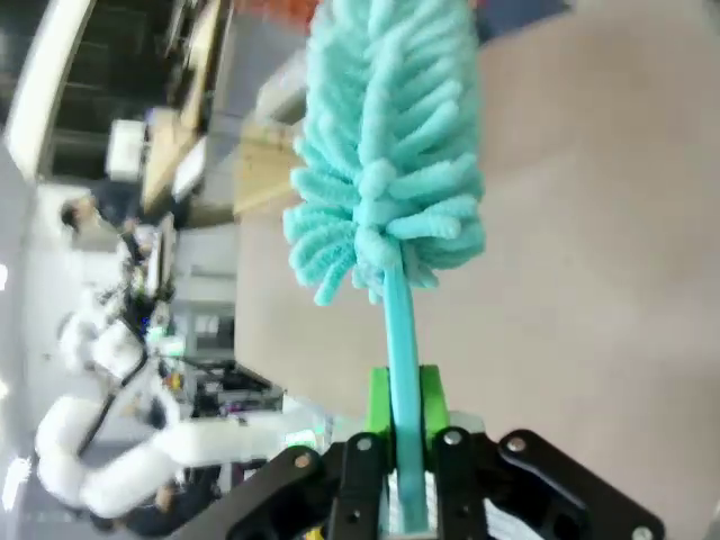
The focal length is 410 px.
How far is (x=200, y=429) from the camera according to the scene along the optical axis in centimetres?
85.3

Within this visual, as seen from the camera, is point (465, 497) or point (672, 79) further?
point (672, 79)

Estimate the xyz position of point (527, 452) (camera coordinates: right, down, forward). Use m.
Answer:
(0.046, 0.046, 0.095)

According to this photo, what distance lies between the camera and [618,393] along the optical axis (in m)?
0.336

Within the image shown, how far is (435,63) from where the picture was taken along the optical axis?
13.9cm

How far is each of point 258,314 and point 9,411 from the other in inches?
210.16

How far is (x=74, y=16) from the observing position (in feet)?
13.920

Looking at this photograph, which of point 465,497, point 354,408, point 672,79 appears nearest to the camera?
point 465,497

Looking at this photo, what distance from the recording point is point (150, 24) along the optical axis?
525.6 centimetres

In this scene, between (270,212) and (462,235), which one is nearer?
(462,235)

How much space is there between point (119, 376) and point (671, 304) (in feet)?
3.836

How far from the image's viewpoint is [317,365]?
0.801 metres

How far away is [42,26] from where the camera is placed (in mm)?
4025

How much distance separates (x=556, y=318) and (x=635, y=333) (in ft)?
0.308

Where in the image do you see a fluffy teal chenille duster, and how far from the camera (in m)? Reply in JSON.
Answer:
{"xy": [388, 169], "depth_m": 0.134}

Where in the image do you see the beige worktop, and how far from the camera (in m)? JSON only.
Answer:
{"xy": [608, 225], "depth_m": 0.358}

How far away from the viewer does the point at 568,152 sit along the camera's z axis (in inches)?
15.53

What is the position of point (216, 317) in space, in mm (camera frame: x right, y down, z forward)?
(-912, 250, 2661)

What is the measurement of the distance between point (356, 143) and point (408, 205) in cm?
3.1
